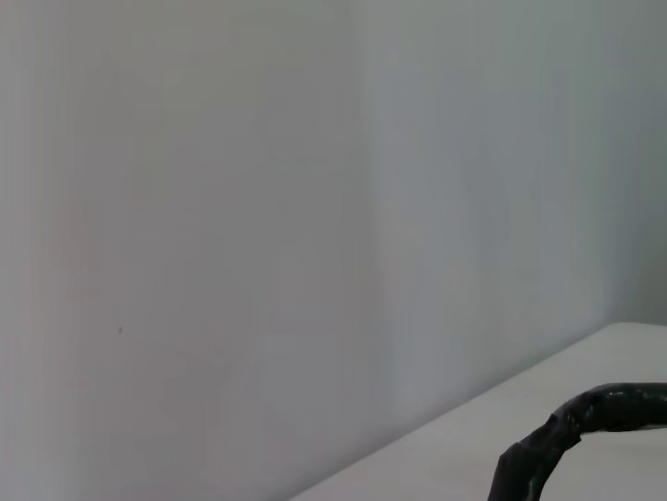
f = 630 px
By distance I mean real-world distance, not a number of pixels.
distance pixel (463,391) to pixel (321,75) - 35.8cm
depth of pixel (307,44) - 48.0cm
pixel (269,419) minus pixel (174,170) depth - 7.4cm
